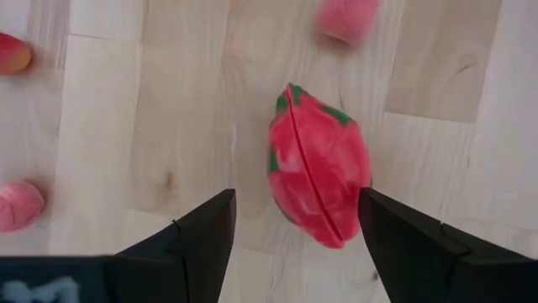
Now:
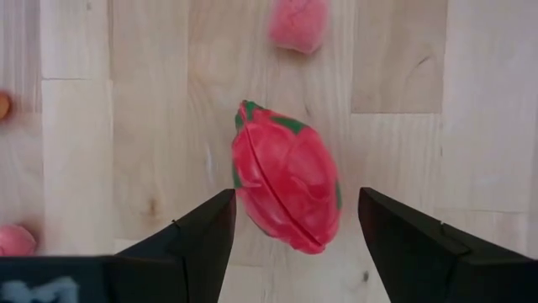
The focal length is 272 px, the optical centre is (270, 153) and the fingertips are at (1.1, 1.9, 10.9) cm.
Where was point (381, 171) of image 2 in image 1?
[405, 174]
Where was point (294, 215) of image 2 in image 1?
[326, 206]
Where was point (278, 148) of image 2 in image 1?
[322, 137]
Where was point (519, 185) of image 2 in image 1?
out of view
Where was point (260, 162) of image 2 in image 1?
[303, 148]
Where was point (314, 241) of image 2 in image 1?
[338, 236]
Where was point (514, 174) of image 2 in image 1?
out of view
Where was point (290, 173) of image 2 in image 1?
[331, 163]
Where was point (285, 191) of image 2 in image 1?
[322, 181]
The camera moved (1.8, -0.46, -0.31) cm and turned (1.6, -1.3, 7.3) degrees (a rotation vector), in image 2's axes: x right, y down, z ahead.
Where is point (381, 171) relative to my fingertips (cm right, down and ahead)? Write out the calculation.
Match in image 1: (405, 174)
Lens distortion: small
Corrected for the turn = (405, 174) rotated by (-1.6, 1.3, -7.3) degrees = (415, 164)
Parallax in x = 415 − 381 = 34 px
Pixels from centre = 415 − 270 = 145 px
Depth = (focal length × move right − pixels from centre × move ahead) / parallax = (272 × 1.8 − 145 × (-0.31)) / 34 = (489.6 − (-44.95)) / 34 = 534.55 / 34 = 15.7 cm
Right of the camera = (x − centre x) × depth / focal length = (381 − 270) × 15.7 / 272 = 6.4 cm
Down from the camera = (y − centre y) × depth / focal length = (171 − 153) × 15.7 / 272 = 1.0 cm
From the fingertips = (right, down, depth) − fingertips = (6.4, 1.0, 15.7) − (1.1, 1.9, 10.9) = (5.3, -0.9, 4.8) cm
Would the fingertips close on that exact spot? no
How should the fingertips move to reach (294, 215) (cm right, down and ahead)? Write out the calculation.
Match in image 1: (326, 206)
Lens distortion: small
Corrected for the turn = (326, 206) rotated by (-1.6, 1.3, -7.3) degrees = (340, 206)
Parallax in x = 340 − 294 = 46 px
Pixels from centre = 340 − 270 = 70 px
Depth = (focal length × move right − pixels from centre × move ahead) / parallax = (272 × 1.8 − 70 × (-0.31)) / 46 = (489.6 − (-21.7)) / 46 = 511.3 / 46 = 11.1 cm
Right of the camera = (x − centre x) × depth / focal length = (294 − 270) × 11.1 / 272 = 1.0 cm
Down from the camera = (y − centre y) × depth / focal length = (215 − 153) × 11.1 / 272 = 2.5 cm
From the fingertips = (right, down, depth) − fingertips = (1.0, 2.5, 11.1) − (1.1, 1.9, 10.9) = (-0.1, 0.6, 0.2) cm
Would the fingertips close on that exact spot? yes
